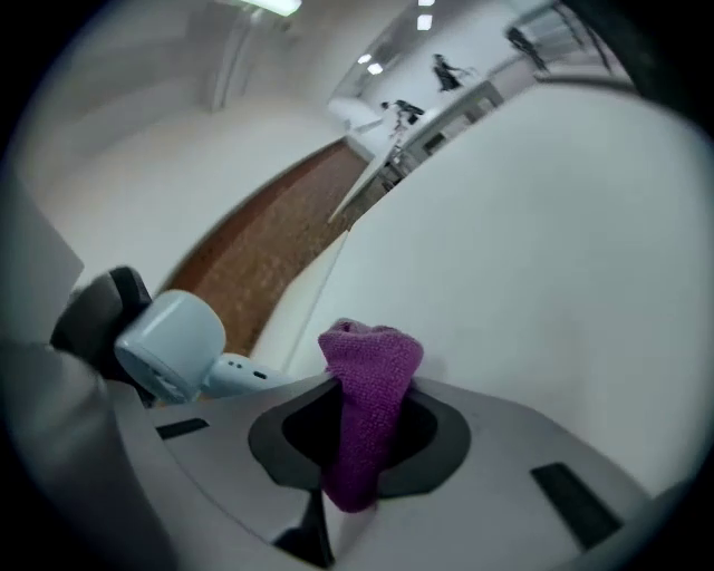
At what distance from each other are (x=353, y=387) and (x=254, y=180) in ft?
5.721

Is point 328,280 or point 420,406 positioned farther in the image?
point 328,280

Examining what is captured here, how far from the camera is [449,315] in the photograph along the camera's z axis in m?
0.124

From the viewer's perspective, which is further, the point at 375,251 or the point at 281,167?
the point at 281,167

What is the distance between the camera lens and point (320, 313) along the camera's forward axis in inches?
12.55

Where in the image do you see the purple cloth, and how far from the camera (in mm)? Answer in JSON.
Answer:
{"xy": [368, 367], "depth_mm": 80}

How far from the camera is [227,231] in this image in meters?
1.021

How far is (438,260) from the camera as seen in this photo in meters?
0.163

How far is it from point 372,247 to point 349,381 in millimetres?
262

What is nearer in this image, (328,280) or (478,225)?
(478,225)

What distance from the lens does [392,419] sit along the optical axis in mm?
71

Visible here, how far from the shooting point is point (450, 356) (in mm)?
106

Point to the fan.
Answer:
(169, 340)

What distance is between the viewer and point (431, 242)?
0.185 m

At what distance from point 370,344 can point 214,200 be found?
153.0 centimetres

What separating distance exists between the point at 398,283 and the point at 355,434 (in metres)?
0.155

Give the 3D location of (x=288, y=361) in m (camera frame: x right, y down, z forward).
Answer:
(-0.145, 0.143, 0.299)

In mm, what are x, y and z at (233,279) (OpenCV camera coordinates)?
(-877, -65, 985)

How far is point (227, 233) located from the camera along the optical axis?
1.019 meters
